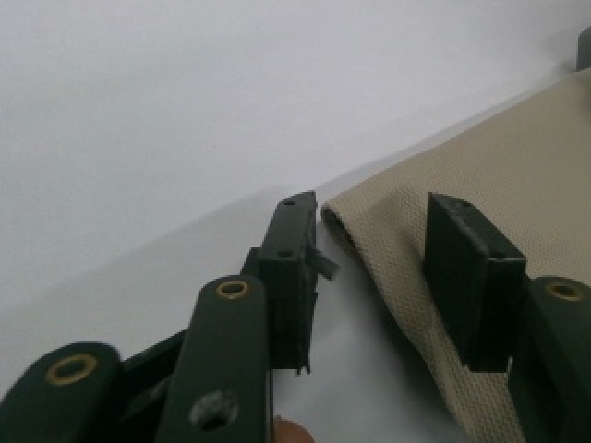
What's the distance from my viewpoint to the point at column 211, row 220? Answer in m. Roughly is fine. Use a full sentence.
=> The point at column 211, row 220 sits 0.11 metres from the camera.
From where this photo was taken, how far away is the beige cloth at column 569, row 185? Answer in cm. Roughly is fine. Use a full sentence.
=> Measured from the camera, the beige cloth at column 569, row 185 is 14 centimetres away.
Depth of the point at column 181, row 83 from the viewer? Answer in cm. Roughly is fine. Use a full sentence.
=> From the lens, the point at column 181, row 83 is about 13 centimetres away.
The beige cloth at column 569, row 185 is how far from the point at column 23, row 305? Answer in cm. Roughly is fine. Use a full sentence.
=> Measured point to point, the point at column 23, row 305 and the beige cloth at column 569, row 185 are 17 centimetres apart.
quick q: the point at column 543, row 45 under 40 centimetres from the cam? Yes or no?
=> yes
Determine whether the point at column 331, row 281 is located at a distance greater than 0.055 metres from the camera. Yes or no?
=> yes
